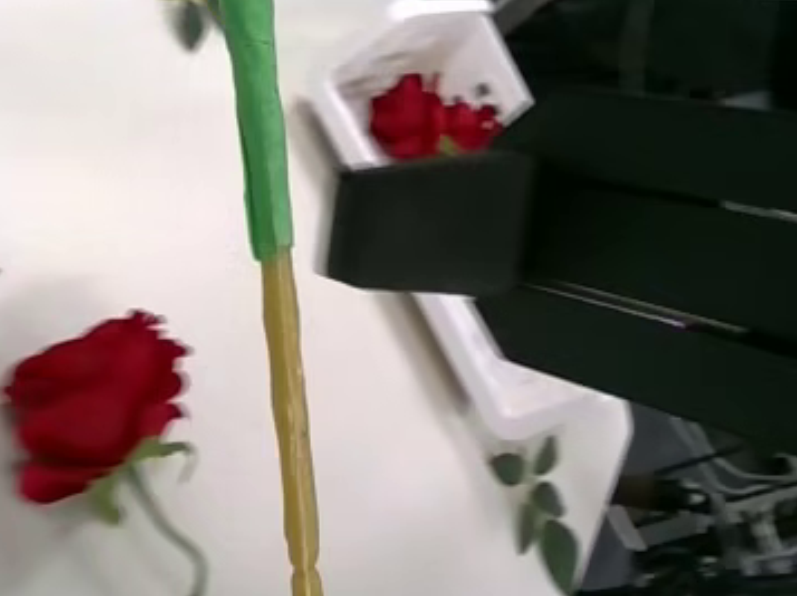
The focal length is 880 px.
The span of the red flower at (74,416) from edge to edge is 7.6 cm.
